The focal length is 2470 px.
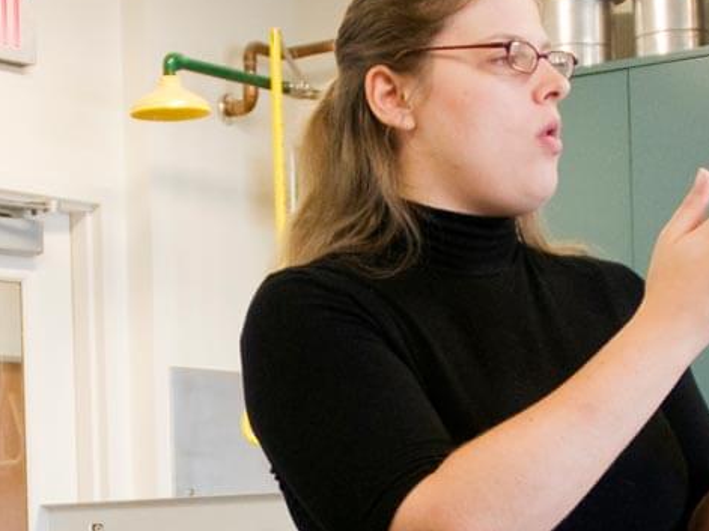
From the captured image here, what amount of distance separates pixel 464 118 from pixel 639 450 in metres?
0.21

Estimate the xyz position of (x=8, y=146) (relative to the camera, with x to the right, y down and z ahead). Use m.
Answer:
(-0.84, -0.29, 5.94)

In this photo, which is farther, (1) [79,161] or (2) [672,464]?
(1) [79,161]

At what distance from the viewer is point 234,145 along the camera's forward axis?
263 inches

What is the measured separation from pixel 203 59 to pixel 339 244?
5162mm

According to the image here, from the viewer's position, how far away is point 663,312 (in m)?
1.22

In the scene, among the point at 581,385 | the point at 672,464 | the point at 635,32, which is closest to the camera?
the point at 581,385

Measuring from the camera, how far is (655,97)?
5.93 metres

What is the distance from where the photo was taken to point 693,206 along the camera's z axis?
131cm

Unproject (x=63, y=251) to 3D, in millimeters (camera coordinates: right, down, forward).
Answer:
(-740, -35, 6242)

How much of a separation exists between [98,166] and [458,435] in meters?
4.94

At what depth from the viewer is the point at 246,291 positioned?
265 inches

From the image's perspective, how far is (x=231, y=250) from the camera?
6660mm

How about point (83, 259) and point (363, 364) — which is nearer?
point (363, 364)

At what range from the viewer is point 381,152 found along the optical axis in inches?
58.3

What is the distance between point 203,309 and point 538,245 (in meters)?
4.99

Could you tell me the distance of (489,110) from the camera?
1422 millimetres

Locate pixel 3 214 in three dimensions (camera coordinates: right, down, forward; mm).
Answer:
(-858, -126, 5991)

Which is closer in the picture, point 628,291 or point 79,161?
point 628,291

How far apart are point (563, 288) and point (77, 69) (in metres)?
4.80

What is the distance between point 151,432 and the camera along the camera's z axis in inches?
248

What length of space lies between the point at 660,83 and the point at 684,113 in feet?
0.31

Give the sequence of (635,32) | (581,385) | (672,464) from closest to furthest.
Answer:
(581,385) → (672,464) → (635,32)
